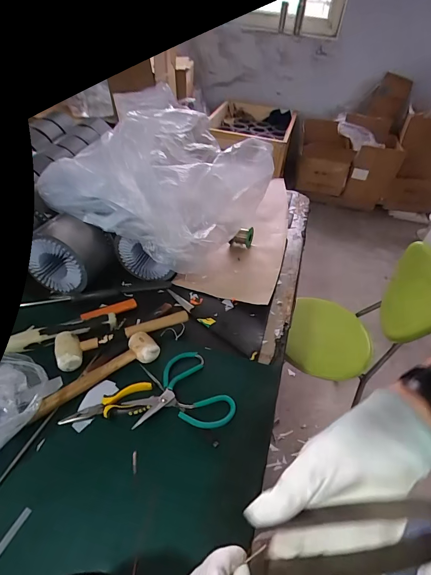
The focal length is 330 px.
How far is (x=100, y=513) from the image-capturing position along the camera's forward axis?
1.495ft

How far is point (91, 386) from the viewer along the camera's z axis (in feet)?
1.920

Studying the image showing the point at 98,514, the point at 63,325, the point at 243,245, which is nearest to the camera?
the point at 98,514

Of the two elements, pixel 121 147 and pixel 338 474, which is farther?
pixel 121 147

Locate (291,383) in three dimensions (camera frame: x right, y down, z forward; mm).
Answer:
(355, 449, 1554)

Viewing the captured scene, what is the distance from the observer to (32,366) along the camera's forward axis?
547 millimetres

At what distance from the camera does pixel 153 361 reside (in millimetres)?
648

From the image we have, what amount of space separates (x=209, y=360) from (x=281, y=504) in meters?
0.414

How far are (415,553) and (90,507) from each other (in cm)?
41.0

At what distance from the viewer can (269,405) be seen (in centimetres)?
58.3

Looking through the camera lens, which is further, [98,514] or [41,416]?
[41,416]

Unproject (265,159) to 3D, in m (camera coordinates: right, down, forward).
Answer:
(0.136, -0.346, 0.903)

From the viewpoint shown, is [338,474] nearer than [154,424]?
Yes

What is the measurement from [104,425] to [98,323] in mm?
217

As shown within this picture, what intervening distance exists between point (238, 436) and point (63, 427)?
28.4 centimetres

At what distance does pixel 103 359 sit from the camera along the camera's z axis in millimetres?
643

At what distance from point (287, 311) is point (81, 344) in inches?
18.10

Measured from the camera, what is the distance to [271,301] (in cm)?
79.3

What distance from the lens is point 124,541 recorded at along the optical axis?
437 mm

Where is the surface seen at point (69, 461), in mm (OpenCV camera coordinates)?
(-219, 261, 500)

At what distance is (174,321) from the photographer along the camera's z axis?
0.703 m

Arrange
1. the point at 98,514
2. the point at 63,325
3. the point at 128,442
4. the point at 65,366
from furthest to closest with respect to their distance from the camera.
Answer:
the point at 63,325
the point at 65,366
the point at 128,442
the point at 98,514

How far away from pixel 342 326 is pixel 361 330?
7.8 cm
